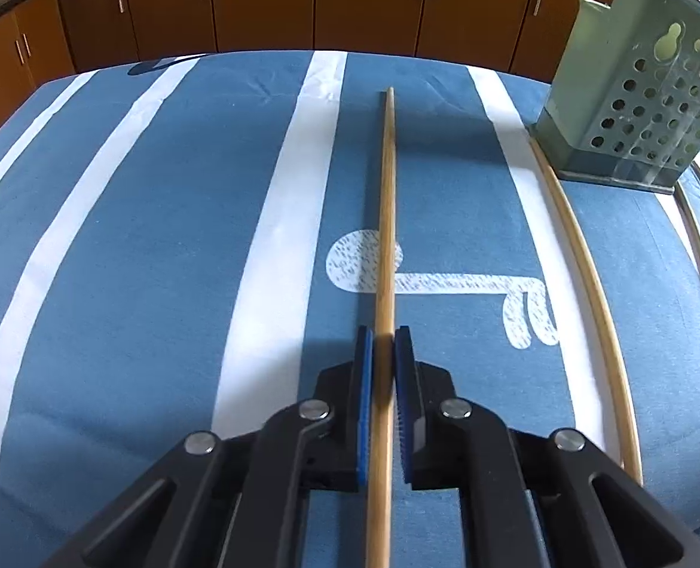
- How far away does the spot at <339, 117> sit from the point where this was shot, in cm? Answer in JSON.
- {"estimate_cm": 21.4}
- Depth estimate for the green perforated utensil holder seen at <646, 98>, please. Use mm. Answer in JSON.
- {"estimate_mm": 137}
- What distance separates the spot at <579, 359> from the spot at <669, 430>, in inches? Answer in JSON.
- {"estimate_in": 2.5}
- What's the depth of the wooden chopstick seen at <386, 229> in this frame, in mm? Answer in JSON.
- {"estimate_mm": 161}
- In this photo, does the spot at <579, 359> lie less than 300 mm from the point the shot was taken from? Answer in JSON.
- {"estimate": true}
